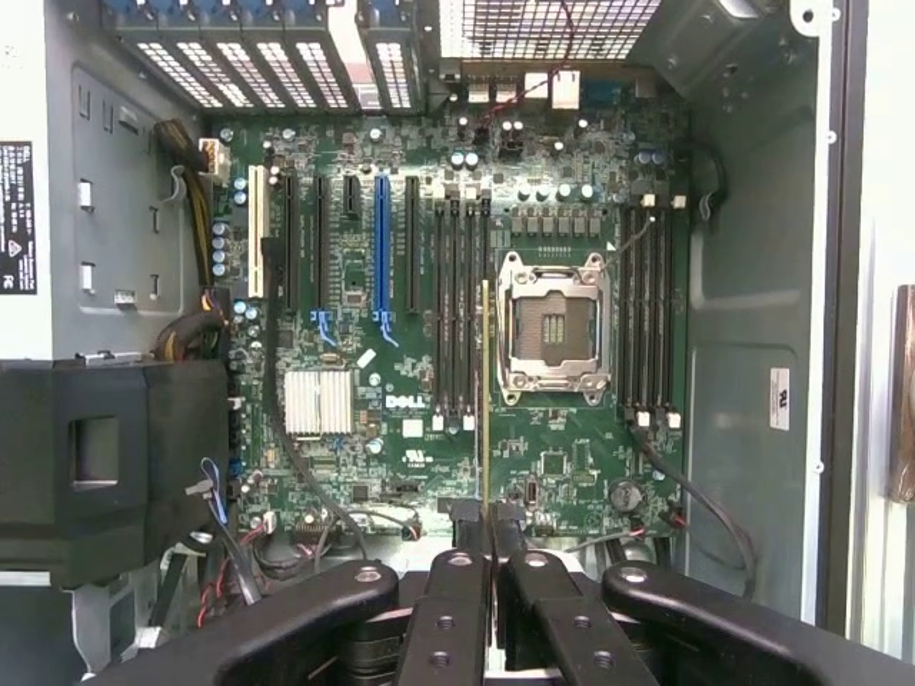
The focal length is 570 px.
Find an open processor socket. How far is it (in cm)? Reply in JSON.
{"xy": [554, 326], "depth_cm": 38.2}
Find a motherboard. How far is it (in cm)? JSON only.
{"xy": [373, 430], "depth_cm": 38.5}
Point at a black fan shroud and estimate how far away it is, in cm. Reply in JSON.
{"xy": [100, 445], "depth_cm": 25.4}
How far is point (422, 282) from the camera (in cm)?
38.3
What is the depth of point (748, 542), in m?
0.297
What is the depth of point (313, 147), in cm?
38.0
